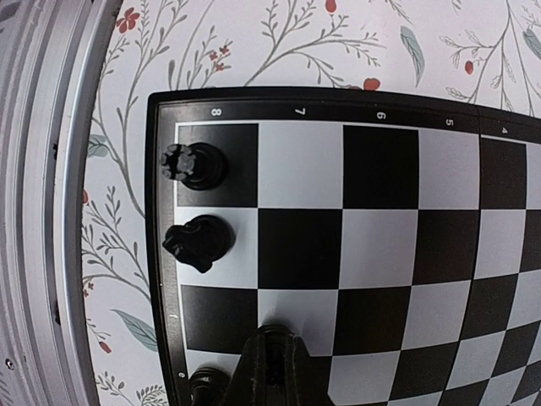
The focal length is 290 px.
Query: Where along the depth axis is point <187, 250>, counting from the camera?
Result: approximately 79 mm
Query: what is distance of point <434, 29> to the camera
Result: approximately 113 mm
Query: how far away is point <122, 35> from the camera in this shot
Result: approximately 120 mm
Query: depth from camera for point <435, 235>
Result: approximately 104 mm
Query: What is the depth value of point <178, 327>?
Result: approximately 111 mm
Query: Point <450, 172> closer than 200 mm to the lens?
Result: yes
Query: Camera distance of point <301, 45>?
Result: approximately 117 mm
